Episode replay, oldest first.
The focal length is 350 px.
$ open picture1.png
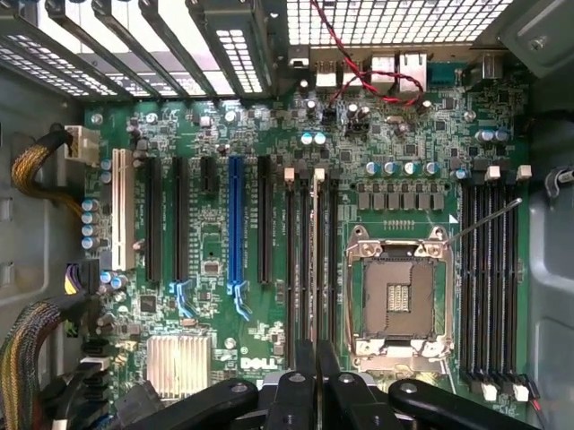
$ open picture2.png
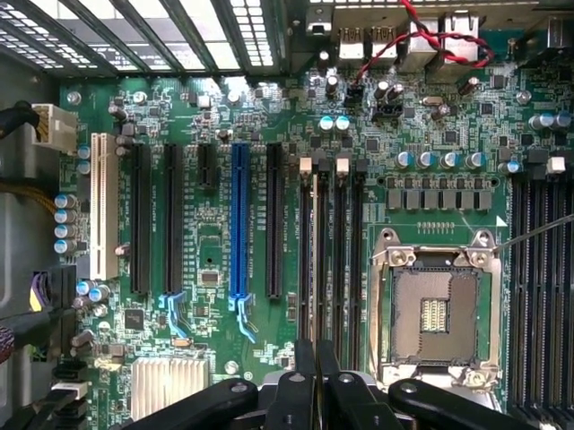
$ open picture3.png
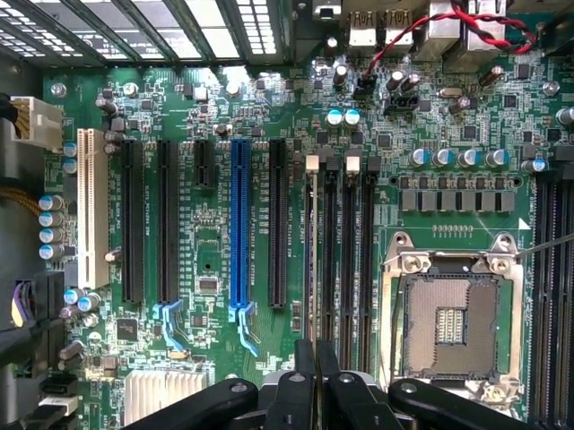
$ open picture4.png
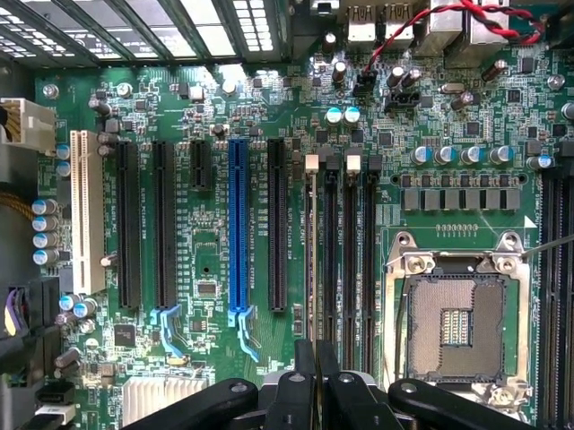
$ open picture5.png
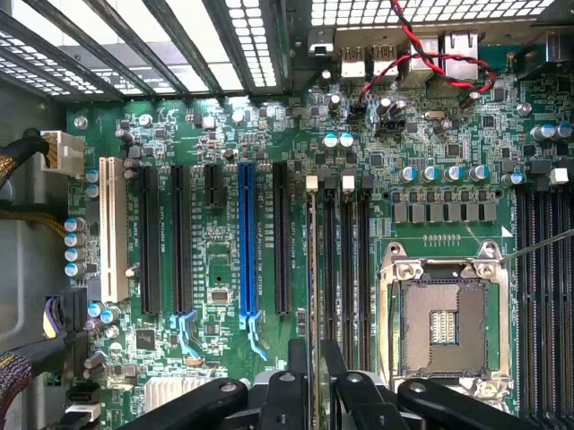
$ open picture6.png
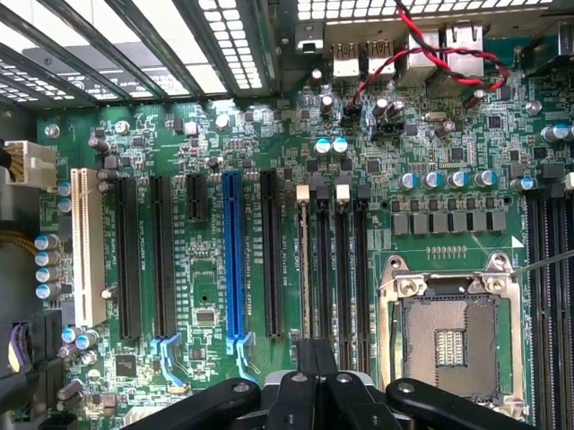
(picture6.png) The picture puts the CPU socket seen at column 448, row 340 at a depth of 192 mm.
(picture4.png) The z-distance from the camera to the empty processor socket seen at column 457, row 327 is 188 mm.
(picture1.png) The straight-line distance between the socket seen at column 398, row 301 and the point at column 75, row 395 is 233 mm.
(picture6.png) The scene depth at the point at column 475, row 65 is 164 mm.
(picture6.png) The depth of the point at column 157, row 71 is 165 mm.
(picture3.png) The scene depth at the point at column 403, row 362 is 194 mm.
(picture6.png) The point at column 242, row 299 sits 193 mm from the camera.
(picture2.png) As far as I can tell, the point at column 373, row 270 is 210 mm from the camera.
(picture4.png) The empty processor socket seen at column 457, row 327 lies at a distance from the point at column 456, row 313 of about 8 mm.
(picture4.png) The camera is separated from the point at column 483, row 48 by 161 mm.
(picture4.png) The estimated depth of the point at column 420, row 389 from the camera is 96 mm.
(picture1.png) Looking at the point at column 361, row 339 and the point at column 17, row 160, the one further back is the point at column 361, row 339.
